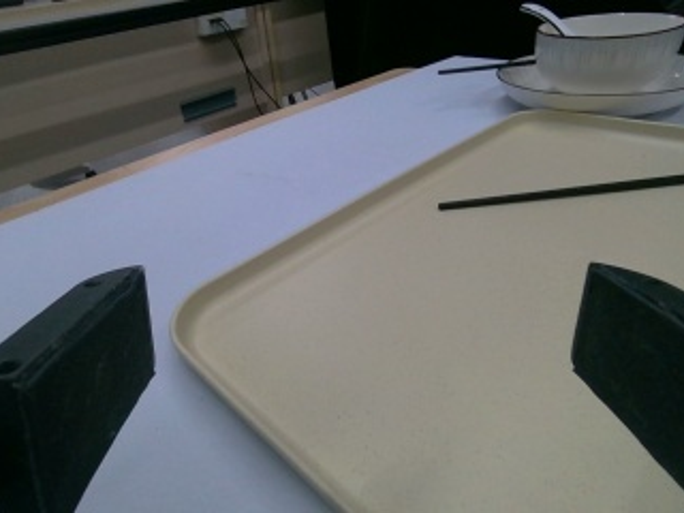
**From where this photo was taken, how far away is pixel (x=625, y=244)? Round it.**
The image puts pixel (x=625, y=244) at a depth of 26 cm.

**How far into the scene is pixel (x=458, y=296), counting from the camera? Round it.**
The range from the camera to pixel (x=458, y=296) is 23 cm.

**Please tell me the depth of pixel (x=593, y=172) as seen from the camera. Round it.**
From the look of it, pixel (x=593, y=172) is 33 cm from the camera.

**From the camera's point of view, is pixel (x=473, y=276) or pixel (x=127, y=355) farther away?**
Of pixel (x=127, y=355) and pixel (x=473, y=276), the one with the larger depth is pixel (x=473, y=276).

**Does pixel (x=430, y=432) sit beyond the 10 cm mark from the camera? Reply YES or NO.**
YES

